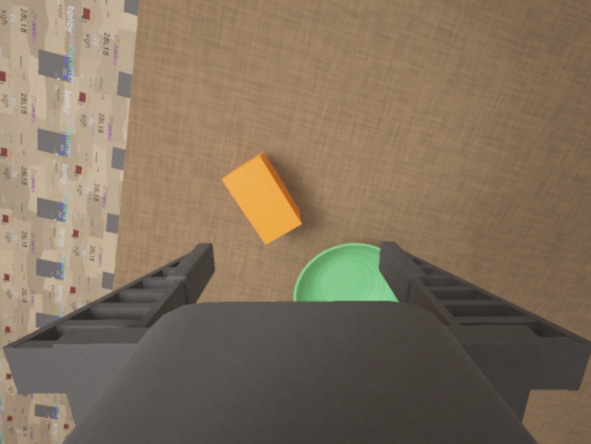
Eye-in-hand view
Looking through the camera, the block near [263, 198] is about 31.8 cm away.
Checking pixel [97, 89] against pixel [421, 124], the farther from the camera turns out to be pixel [97, 89].
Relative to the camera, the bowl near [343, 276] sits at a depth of 42.1 cm.
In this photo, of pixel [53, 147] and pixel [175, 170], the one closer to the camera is pixel [175, 170].
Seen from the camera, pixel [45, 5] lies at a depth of 100.6 cm.
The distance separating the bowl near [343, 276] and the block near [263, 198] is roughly 17.9 cm.
